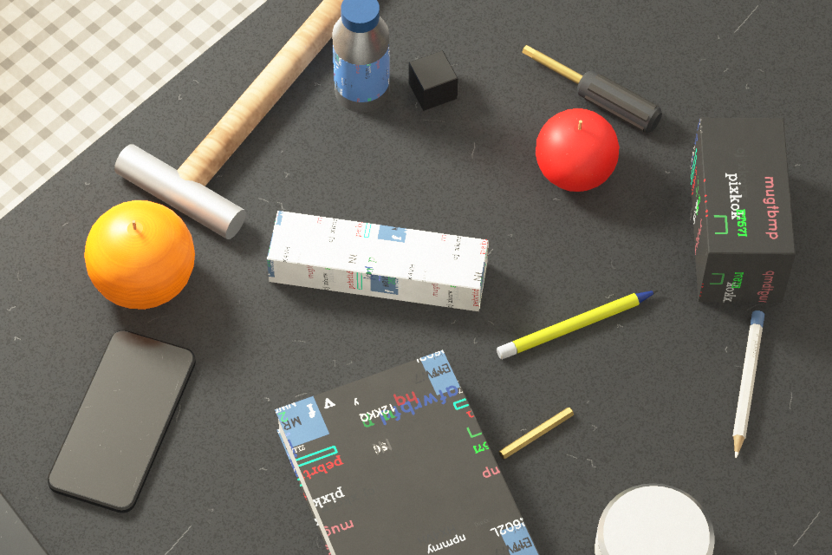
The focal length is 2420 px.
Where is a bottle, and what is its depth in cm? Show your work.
Position in the image: (360, 56)
Opposite edges: (333, 56), (388, 55)
Span in pixels = sqrt((388 - 333)^2 + (56 - 55)^2) = 55 px
Physical span ≈ 4.4 cm
Depth = focal length * physical span / span in pixels = 2420 * 4.4 / 55 = 193.6 cm
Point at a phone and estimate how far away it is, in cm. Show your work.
Position in the image: (121, 421)
Opposite edges: (81, 403), (163, 438)
Span in pixels = sqrt((163 - 81)^2 + (438 - 403)^2) = 89 px
Physical span ≈ 7.0 cm
Depth = focal length * physical span / span in pixels = 2420 * 7.0 / 89 = 190.3 cm
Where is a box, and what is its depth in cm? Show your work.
Position in the image: (378, 260)
Opposite edges: (270, 245), (484, 276)
Span in pixels = sqrt((484 - 270)^2 + (276 - 245)^2) = 216 px
Physical span ≈ 16.7 cm
Depth = focal length * physical span / span in pixels = 2420 * 16.7 / 216 = 187.1 cm
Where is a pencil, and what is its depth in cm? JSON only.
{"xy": [748, 380], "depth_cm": 184.2}
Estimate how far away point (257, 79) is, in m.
1.963
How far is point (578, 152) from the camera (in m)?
1.889
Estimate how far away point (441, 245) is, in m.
1.869
